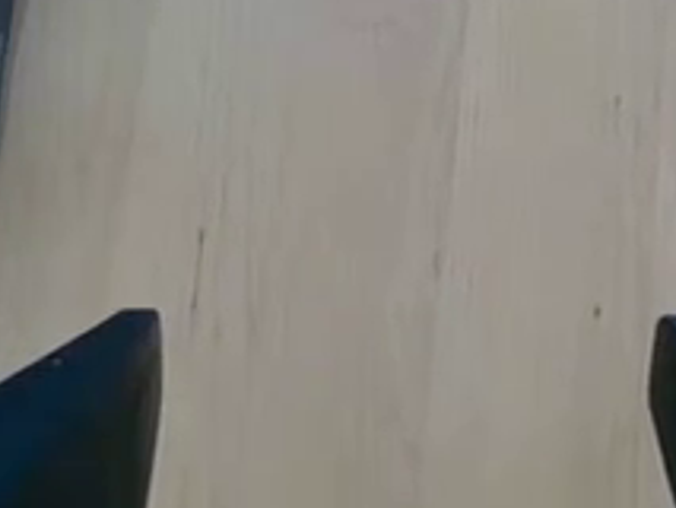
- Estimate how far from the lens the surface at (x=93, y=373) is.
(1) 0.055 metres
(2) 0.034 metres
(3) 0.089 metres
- 3
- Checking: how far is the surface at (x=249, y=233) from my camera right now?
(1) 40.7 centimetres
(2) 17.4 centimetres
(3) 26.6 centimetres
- 3
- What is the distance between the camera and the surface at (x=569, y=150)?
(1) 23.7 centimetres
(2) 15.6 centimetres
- 1
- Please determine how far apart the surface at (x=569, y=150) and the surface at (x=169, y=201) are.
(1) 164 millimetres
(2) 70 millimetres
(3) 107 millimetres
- 3
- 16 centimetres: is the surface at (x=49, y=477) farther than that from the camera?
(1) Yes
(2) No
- 2
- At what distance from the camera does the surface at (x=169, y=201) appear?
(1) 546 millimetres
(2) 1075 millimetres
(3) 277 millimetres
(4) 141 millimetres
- 3
